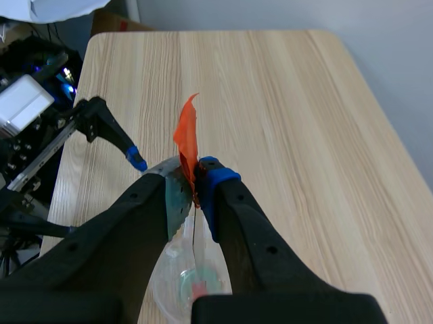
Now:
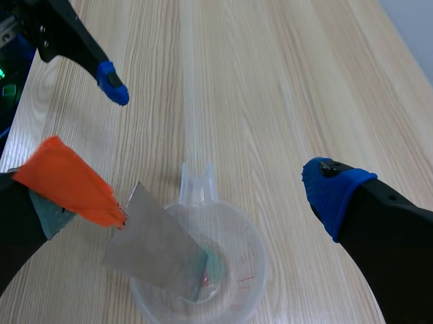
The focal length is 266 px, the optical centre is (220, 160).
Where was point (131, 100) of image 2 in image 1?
[146, 154]
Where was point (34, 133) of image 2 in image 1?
[74, 182]
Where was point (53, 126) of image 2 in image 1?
[87, 176]
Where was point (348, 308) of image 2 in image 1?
hidden
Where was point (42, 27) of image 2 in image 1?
[91, 126]
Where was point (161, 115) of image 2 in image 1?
hidden
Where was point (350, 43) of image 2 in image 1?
[322, 91]
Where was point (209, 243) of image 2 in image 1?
[208, 263]
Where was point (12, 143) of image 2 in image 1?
[58, 191]
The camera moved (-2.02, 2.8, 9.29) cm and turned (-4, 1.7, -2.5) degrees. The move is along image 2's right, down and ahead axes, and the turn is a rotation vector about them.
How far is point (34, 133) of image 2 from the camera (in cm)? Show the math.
Match in image 1: (74, 182)
Lens distortion: small
With the camera's turn undone = (74, 182) rotated by (4, -1.7, 2.5) degrees = (64, 157)
Shift in x = 64 − 34 = 30 px
Pixels from centre = 64 − 220 = -156 px
Depth = (focal length × move right − pixels from centre × move ahead) ÷ shift = (266 × (-2.02) − (-156) × 9.29) ÷ 30 = (-537.32 − (-1449.24)) ÷ 30 = 911.92 ÷ 30 = 30.4 cm
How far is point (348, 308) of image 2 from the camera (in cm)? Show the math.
Match in image 1: hidden, so can't triangulate
Estimated depth ≈ 25.3 cm
